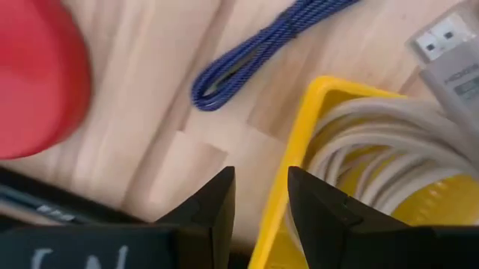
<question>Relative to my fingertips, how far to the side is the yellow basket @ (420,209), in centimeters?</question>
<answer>About 13.2 centimeters right, I think.</answer>
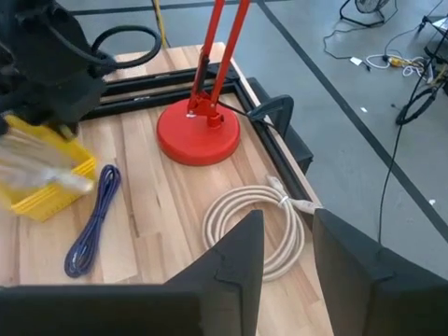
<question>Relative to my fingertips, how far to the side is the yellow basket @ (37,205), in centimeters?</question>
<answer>About 30.7 centimeters left, I think.</answer>
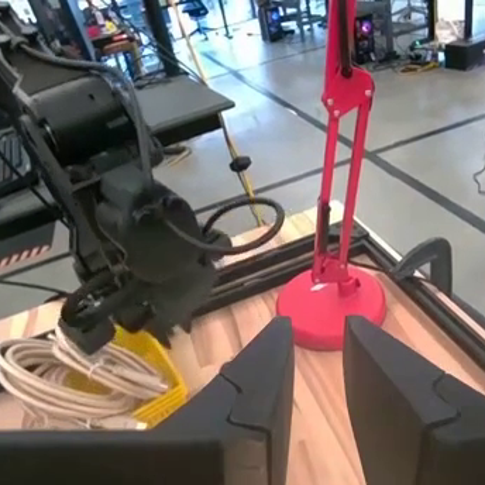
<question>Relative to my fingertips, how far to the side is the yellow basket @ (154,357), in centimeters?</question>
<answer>About 14.7 centimeters left, I think.</answer>
